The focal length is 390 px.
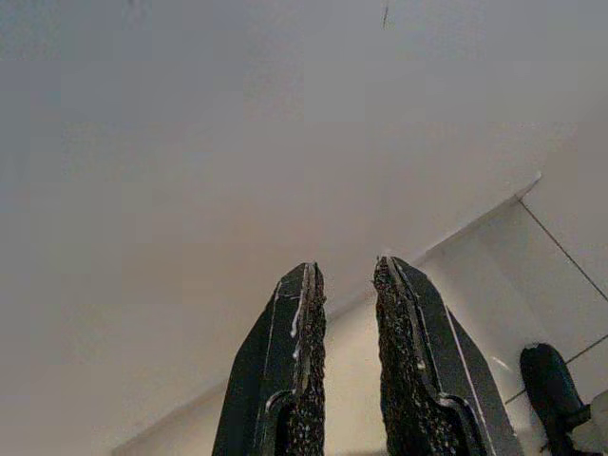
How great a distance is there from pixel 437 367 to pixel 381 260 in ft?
0.12

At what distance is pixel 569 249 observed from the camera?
71.6 centimetres

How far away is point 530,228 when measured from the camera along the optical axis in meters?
0.74

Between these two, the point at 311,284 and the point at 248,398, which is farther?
the point at 311,284

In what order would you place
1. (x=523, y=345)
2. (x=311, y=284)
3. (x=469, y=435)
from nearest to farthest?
(x=469, y=435) → (x=311, y=284) → (x=523, y=345)

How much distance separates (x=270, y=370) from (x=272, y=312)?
13 millimetres

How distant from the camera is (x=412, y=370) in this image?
72mm

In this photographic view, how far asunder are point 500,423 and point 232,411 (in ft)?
0.14

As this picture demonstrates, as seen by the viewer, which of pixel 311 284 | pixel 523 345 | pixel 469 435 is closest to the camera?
pixel 469 435

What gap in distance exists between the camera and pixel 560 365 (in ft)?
2.09

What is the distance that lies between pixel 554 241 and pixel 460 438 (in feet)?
2.62

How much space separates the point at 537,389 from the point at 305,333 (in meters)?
0.71

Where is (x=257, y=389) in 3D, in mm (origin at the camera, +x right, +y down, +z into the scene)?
(-9, 28, 67)

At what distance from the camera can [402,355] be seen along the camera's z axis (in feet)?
0.26

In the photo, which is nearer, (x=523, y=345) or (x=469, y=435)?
(x=469, y=435)

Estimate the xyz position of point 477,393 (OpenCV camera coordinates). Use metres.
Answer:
(0.028, 0.028, 0.064)

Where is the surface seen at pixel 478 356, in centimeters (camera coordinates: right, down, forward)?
(3.1, 2.4, 7.0)

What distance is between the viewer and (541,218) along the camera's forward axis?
2.423ft

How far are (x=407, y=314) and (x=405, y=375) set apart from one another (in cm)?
1.2

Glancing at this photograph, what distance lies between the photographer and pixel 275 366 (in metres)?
0.07

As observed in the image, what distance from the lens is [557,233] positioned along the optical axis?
28.56 inches

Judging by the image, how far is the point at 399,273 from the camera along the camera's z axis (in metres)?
0.09
